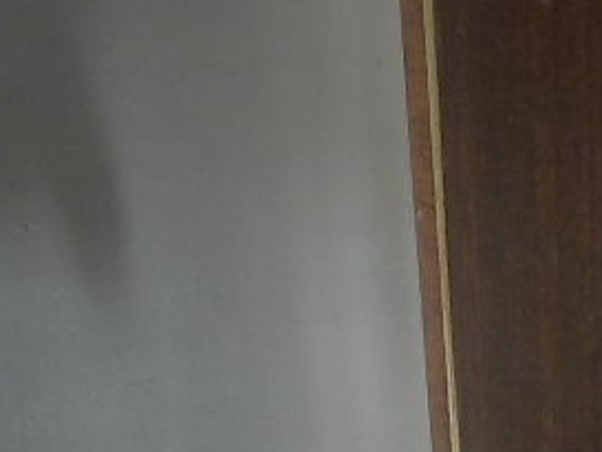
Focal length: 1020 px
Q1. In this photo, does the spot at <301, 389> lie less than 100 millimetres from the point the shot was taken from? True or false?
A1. False.

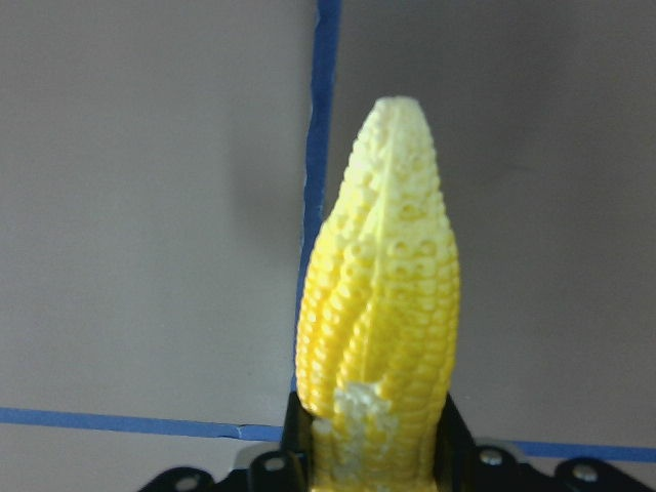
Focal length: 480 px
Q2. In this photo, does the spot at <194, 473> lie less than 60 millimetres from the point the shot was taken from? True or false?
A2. False.

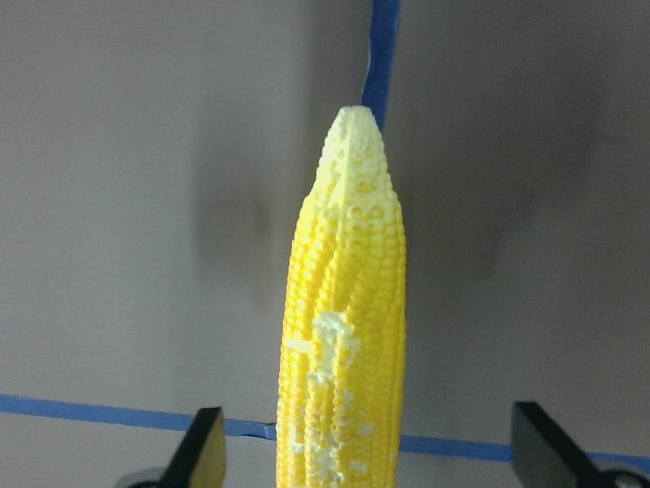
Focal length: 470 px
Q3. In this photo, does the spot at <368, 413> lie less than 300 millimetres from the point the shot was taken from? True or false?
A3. True.

